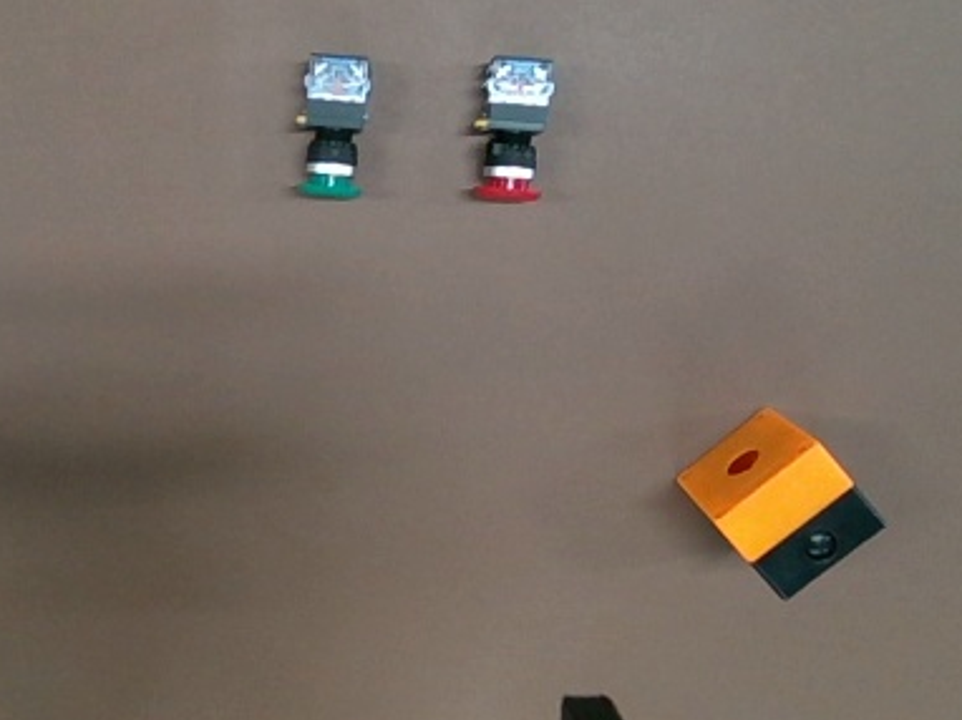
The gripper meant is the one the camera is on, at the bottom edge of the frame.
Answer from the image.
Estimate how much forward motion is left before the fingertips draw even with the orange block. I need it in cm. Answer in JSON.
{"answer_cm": 36.9}
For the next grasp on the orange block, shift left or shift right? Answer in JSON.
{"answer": "right"}
